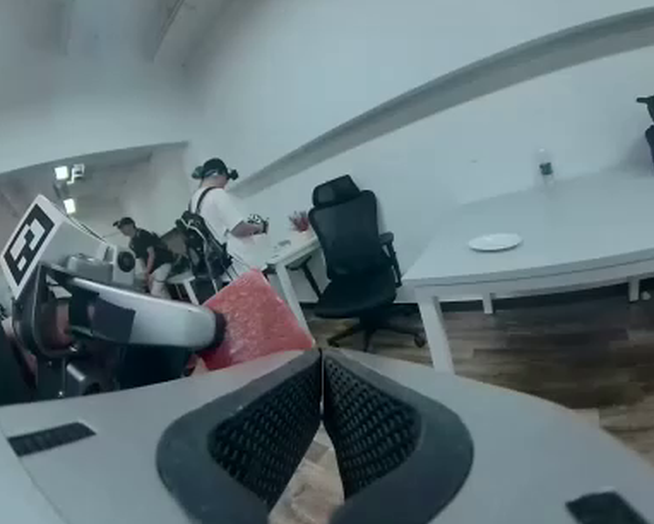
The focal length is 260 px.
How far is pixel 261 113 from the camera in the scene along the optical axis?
6.188 feet

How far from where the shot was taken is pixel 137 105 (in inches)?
75.54

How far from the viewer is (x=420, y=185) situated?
5.104ft

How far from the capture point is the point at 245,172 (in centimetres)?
226.4

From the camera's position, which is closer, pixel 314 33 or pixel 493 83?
pixel 493 83

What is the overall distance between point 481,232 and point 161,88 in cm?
310.5

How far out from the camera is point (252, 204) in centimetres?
264.1

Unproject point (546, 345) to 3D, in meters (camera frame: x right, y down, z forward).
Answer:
(1.125, 0.459, 1.092)

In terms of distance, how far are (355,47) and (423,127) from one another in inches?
26.14

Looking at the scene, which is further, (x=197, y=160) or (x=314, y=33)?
(x=197, y=160)

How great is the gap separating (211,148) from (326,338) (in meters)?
2.22

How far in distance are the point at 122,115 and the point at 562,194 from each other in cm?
331.7

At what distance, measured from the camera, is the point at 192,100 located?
233.8 cm

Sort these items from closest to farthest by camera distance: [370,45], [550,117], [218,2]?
1. [550,117]
2. [370,45]
3. [218,2]

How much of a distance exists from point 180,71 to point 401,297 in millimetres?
3259

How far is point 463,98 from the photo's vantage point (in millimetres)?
1181

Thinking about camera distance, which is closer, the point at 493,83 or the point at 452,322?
the point at 493,83

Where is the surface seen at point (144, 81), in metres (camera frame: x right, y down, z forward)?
(-1.880, -1.786, 1.917)

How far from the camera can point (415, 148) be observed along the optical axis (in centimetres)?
146.9

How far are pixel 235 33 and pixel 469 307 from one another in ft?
9.60

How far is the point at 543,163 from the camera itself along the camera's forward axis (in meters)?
1.05

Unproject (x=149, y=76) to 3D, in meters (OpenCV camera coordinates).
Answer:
(-1.857, -1.870, 1.944)

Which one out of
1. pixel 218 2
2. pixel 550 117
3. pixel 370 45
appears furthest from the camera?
pixel 218 2
